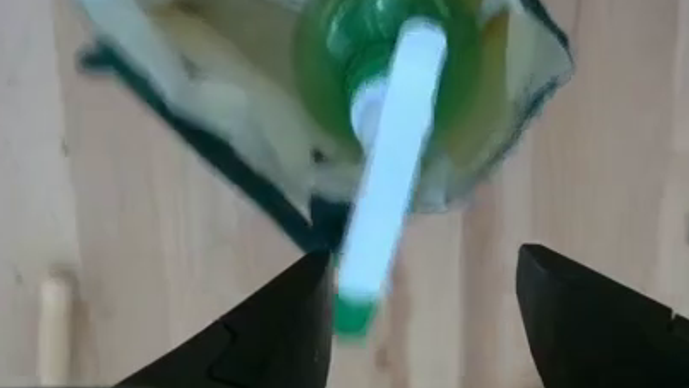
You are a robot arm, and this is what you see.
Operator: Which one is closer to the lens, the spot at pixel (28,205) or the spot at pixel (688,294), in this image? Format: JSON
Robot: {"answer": "spot at pixel (28,205)"}
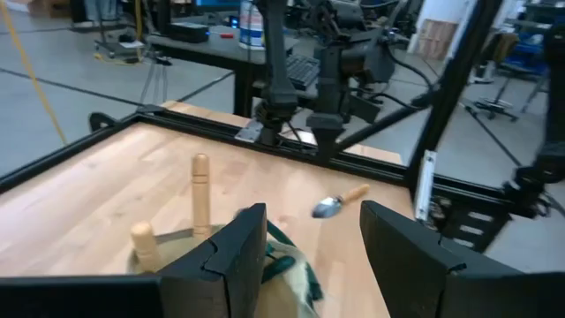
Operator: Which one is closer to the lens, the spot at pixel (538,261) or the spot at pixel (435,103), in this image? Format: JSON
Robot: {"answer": "spot at pixel (435,103)"}
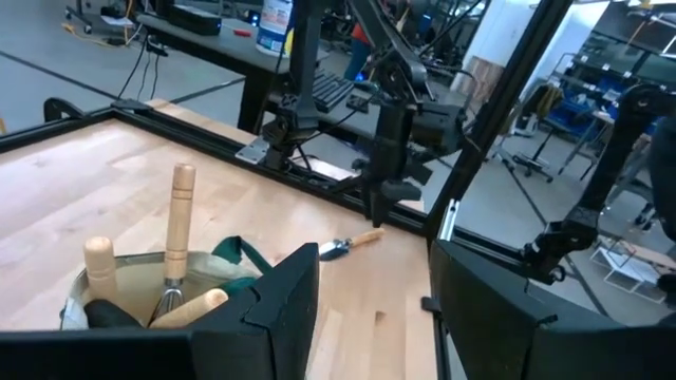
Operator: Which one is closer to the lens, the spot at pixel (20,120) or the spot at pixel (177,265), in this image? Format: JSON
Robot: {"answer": "spot at pixel (177,265)"}
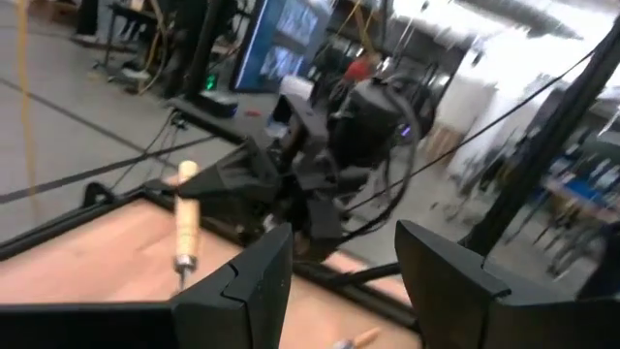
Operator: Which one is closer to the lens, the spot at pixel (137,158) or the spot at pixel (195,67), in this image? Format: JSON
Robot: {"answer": "spot at pixel (195,67)"}
